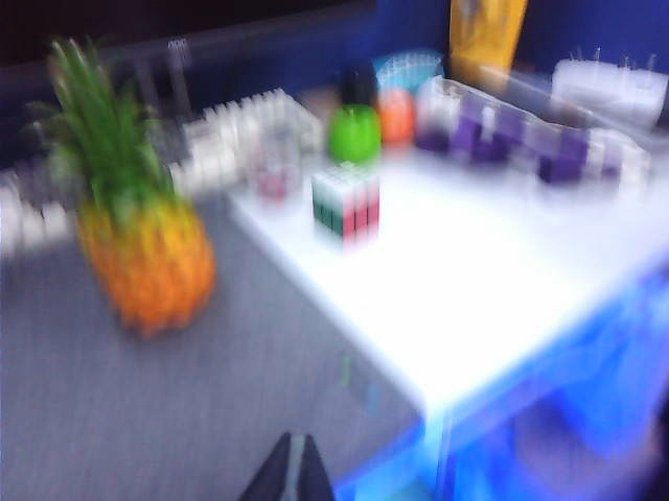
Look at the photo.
Quick check: the cube at 345,192 wider than 0.03m? (yes/no)
Yes
Please report the distance between the lens and the cube at 345,192. (in metres)
~0.514m
